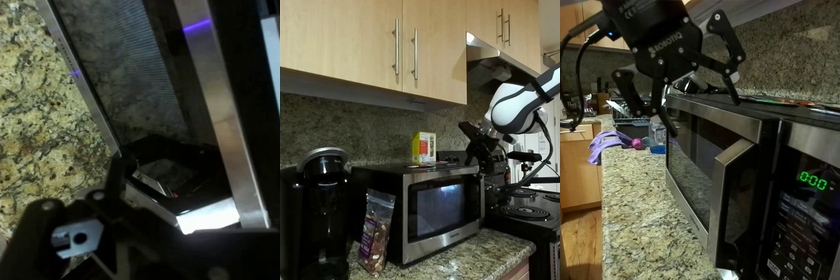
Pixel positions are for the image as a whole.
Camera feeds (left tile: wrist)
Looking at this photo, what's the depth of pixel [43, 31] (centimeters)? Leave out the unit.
36.5
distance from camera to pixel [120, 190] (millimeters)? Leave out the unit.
128
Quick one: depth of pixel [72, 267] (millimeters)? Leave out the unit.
439
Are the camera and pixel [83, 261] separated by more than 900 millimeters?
no
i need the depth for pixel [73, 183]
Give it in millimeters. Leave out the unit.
416
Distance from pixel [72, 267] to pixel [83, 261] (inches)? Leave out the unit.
0.7
